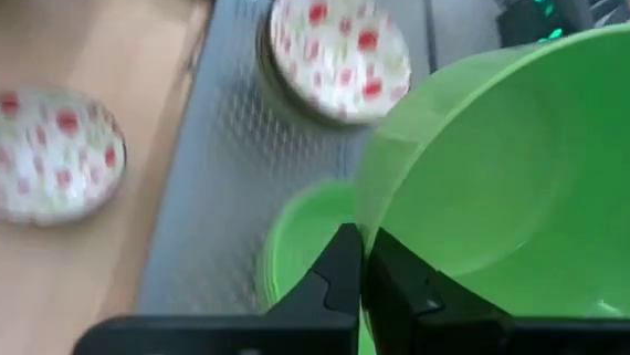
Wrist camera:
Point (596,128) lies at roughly 132 mm from the camera.
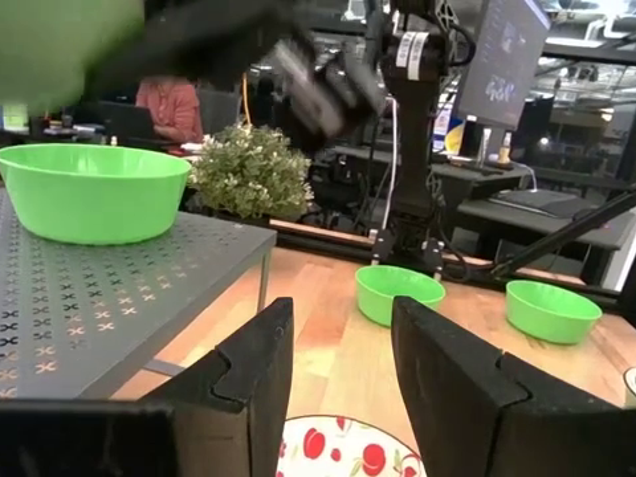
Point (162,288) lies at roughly 222 mm from the camera.
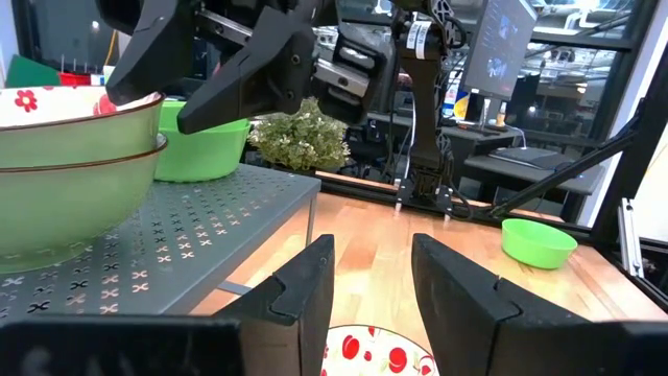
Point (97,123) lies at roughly 126 mm from the camera.
